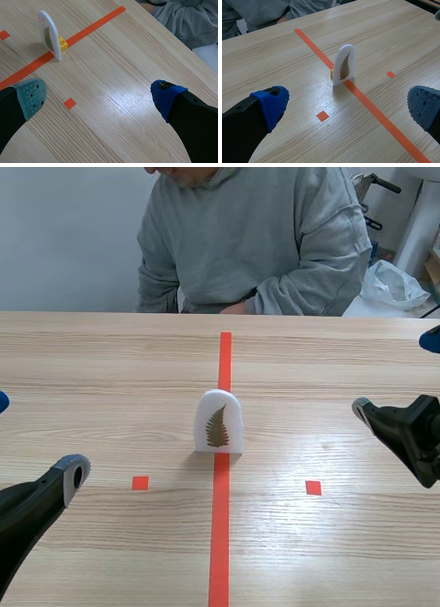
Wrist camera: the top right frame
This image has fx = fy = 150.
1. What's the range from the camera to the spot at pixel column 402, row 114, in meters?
0.310 meters.
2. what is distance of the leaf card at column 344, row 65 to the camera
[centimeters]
The leaf card at column 344, row 65 sits about 31.8 centimeters away.
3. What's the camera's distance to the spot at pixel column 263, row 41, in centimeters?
I'd say 45.1 centimeters.
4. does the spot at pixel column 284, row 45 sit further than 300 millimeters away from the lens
yep
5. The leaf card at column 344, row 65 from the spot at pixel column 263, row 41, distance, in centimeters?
It's about 27.6 centimeters.
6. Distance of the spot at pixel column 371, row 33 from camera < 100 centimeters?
yep
